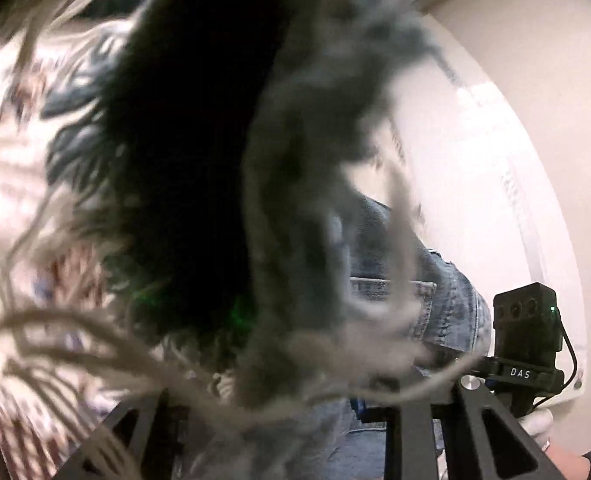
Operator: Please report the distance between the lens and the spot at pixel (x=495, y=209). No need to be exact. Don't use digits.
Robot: sixty-eight centimetres
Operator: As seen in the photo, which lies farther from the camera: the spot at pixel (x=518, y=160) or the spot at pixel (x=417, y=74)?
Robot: the spot at pixel (x=417, y=74)
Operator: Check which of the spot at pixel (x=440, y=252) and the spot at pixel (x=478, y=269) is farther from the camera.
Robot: the spot at pixel (x=440, y=252)
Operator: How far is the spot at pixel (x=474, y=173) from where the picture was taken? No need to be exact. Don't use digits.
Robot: seventy-six centimetres
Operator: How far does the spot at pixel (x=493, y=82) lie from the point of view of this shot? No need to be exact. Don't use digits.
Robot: seventy-one centimetres
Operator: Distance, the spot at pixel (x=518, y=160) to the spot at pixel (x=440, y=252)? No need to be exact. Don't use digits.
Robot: forty-five centimetres
